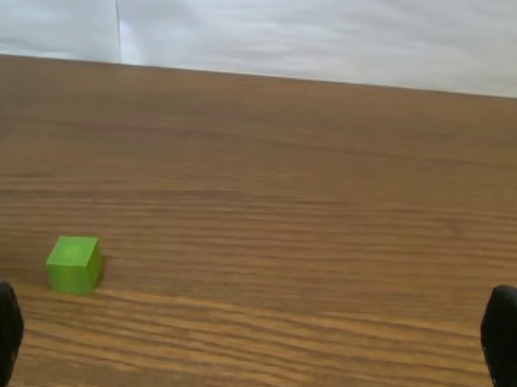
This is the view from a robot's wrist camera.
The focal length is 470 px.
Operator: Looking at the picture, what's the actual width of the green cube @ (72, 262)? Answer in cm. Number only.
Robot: 3.4
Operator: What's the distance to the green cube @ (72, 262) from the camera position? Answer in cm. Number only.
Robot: 30.5
